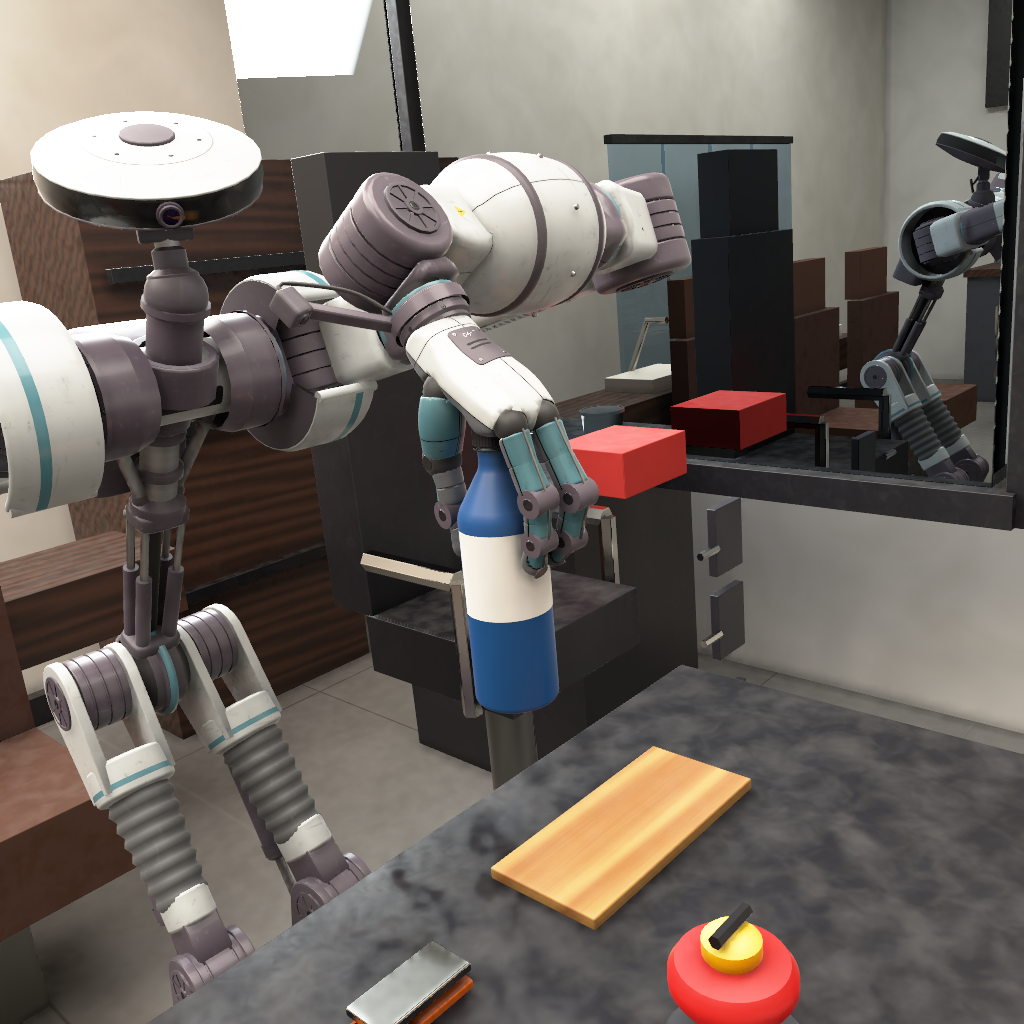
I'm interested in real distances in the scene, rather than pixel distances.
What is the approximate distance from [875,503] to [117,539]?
191.7 centimetres

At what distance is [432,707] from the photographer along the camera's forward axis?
278.8cm

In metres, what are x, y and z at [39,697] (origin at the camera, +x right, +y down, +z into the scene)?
(-1.551, 0.609, 3.211)

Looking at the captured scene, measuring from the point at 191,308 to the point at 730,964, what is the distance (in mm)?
870

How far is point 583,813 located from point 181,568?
70.7cm

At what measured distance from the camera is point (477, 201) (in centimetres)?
80.7

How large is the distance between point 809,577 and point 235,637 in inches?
76.66

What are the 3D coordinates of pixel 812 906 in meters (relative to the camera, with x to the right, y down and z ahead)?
(0.251, 0.330, 0.817)

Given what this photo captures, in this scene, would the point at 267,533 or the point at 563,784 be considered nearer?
the point at 563,784

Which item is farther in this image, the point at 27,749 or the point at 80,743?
the point at 27,749

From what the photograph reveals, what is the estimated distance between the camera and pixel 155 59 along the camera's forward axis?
10.834 ft

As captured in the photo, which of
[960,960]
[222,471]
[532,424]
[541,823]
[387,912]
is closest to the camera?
[532,424]

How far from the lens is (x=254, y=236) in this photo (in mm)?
3008

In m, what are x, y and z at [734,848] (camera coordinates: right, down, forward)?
(0.205, 0.310, 0.901)

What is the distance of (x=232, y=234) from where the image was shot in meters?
2.95

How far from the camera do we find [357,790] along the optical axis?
266.0 centimetres

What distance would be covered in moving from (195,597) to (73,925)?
100.1 cm

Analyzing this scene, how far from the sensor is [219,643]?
4.860 ft

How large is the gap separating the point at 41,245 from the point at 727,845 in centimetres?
266.7

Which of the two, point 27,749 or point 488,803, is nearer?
point 488,803

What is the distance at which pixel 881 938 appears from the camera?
775 millimetres

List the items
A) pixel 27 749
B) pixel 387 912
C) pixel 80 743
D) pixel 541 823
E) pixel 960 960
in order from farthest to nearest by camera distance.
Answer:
pixel 27 749, pixel 80 743, pixel 541 823, pixel 387 912, pixel 960 960

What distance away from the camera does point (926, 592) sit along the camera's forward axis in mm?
2705
